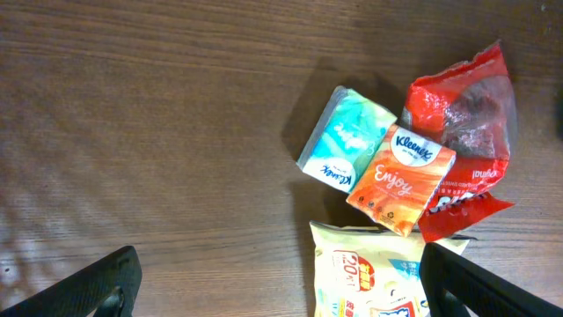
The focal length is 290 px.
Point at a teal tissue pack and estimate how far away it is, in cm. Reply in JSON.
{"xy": [354, 122], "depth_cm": 22.5}
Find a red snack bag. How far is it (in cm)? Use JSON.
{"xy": [460, 108], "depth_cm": 21.6}
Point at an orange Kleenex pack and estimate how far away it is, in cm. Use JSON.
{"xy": [391, 194], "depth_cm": 21.9}
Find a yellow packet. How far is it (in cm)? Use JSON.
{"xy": [368, 285], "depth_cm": 23.6}
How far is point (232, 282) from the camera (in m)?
0.269
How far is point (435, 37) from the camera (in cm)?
24.9
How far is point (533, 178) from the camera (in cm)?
30.3
